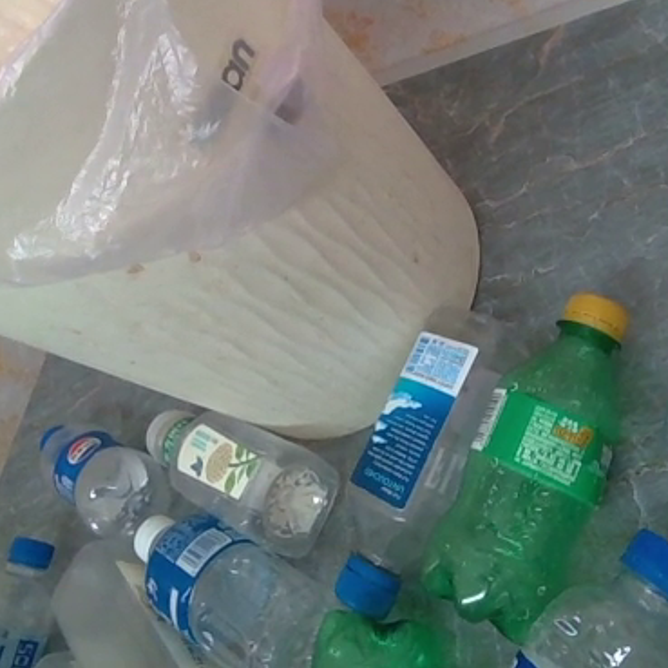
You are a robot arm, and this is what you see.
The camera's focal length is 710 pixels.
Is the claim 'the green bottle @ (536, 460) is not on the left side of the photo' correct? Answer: yes
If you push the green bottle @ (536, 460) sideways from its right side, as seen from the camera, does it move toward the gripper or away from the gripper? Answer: toward the gripper
